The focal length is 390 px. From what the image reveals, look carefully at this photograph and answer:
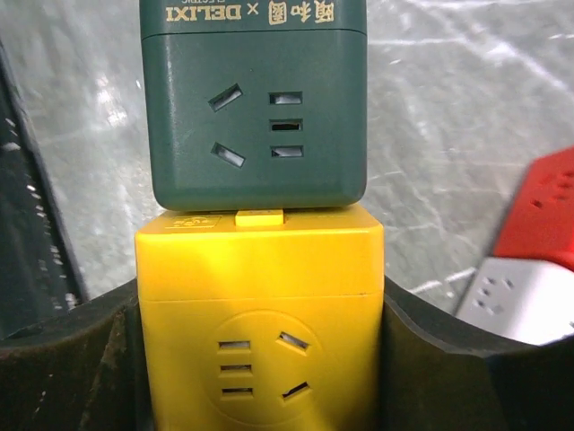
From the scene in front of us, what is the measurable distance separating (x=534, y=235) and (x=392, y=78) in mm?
108

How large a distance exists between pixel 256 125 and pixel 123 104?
0.154 metres

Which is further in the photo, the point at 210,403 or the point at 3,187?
the point at 3,187

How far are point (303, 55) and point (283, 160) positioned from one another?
25mm

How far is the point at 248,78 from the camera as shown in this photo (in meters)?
0.091

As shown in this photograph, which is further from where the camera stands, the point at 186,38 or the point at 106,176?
the point at 106,176

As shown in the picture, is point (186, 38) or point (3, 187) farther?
point (3, 187)

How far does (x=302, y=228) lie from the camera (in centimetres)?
9.0

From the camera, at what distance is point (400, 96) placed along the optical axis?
0.216m

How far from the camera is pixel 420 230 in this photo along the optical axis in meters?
0.218

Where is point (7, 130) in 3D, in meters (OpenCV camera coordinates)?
(-0.156, -0.047, 0.213)

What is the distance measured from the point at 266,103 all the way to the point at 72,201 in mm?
172

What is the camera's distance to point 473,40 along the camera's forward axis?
0.706ft

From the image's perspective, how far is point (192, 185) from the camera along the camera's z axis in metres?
0.094

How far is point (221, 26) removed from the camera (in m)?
0.090

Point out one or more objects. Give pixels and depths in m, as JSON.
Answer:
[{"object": "dark green cube adapter", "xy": [256, 100], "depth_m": 0.092}, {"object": "yellow cube socket", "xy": [259, 297], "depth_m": 0.089}]

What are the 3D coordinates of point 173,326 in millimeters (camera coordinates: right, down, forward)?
(-26, 26, 90)

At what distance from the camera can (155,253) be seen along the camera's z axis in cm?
8.8
